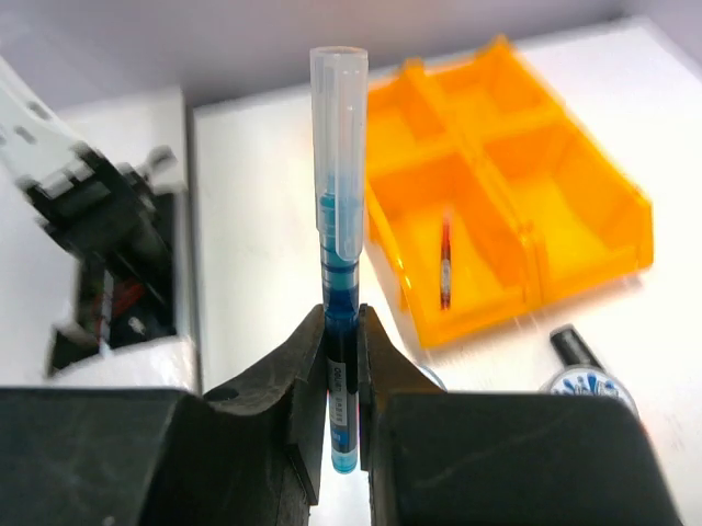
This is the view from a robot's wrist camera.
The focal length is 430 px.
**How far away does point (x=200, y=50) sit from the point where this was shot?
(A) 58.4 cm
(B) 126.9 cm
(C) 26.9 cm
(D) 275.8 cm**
(A) 58.4 cm

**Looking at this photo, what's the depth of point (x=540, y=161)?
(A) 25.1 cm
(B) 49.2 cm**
(B) 49.2 cm

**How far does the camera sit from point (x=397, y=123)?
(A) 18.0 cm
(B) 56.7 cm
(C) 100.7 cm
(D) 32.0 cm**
(B) 56.7 cm

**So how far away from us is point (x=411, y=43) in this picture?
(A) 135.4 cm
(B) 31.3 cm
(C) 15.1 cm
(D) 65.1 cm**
(D) 65.1 cm

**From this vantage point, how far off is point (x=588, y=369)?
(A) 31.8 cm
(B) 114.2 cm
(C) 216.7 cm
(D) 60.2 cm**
(A) 31.8 cm

